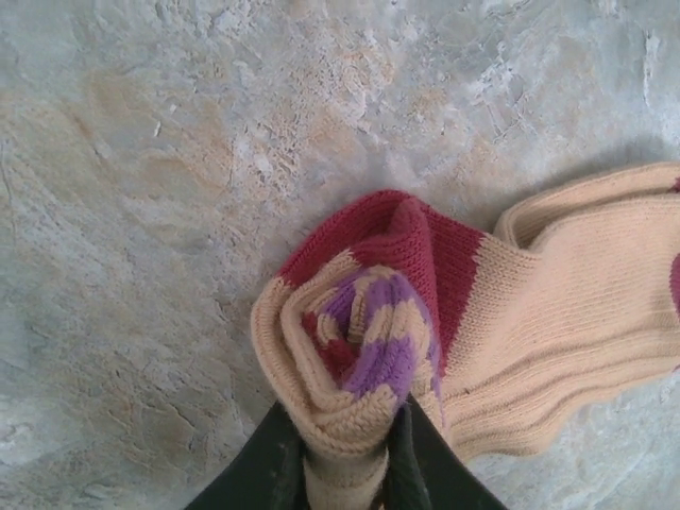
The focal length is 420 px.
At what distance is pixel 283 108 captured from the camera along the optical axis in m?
0.10

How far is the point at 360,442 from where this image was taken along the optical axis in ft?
0.23

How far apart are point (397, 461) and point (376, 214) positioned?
0.194 feet

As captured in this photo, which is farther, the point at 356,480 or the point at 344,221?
the point at 344,221

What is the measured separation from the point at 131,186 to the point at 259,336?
4.2cm

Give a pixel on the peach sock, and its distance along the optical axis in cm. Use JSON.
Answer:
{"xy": [563, 308], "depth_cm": 13.6}

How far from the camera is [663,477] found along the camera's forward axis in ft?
0.69

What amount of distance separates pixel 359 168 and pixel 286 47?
3.4 centimetres

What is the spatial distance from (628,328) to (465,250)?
90mm

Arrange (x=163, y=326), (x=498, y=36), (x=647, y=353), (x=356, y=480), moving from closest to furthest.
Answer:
(x=356, y=480) < (x=163, y=326) < (x=498, y=36) < (x=647, y=353)

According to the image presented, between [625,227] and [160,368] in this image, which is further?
[625,227]

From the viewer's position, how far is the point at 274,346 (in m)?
0.09

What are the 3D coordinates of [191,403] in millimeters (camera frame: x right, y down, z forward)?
(-35, 35, 100)

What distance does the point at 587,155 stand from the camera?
0.15 meters

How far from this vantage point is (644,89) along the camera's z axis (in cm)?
15.4

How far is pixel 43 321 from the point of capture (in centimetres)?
8.4

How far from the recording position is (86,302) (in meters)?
0.09

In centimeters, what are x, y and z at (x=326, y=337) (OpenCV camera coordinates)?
(-0.3, 1.7, 8.8)
